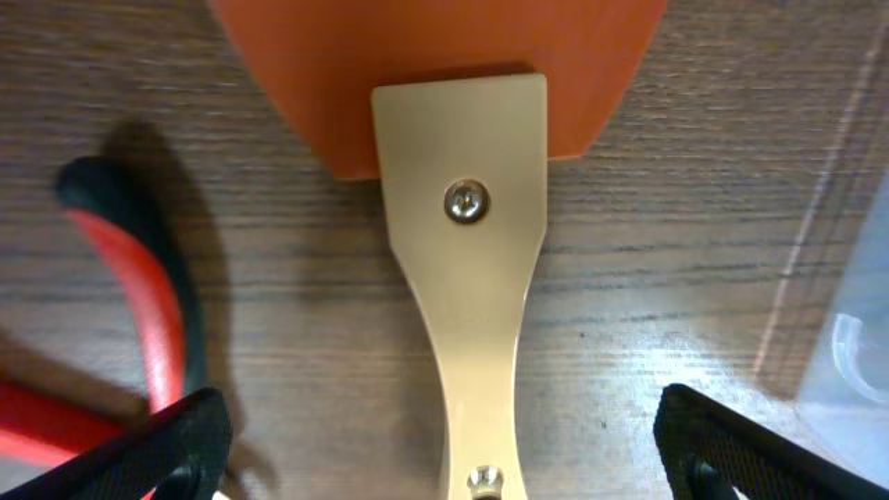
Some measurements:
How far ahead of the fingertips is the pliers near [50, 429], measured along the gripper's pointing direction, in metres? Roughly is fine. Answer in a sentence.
Only counting the approach direction, the pliers near [50, 429] is forward of the fingertip plane by 0.01 metres.
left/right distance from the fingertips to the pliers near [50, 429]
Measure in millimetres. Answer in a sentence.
The sideways correction needed to align the end effector with the pliers near [50, 429] is 98 millimetres left.
